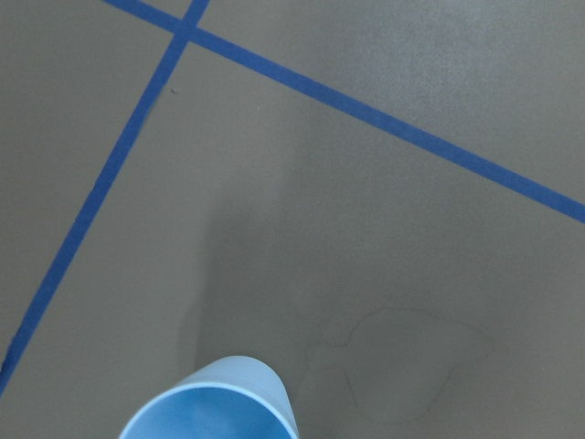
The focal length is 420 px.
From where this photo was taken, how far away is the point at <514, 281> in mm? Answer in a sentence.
The depth of the point at <514, 281> is 246 millimeters.
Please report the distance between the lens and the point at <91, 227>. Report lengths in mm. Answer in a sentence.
The image puts the point at <91, 227> at a depth of 253 millimeters.
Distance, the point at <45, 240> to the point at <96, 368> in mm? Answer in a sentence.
The direct distance between the point at <45, 240> and the point at <96, 368> works out to 82 millimeters.
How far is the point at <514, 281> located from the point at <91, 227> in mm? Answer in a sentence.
The straight-line distance between the point at <514, 281> and the point at <91, 227> is 252 millimeters.
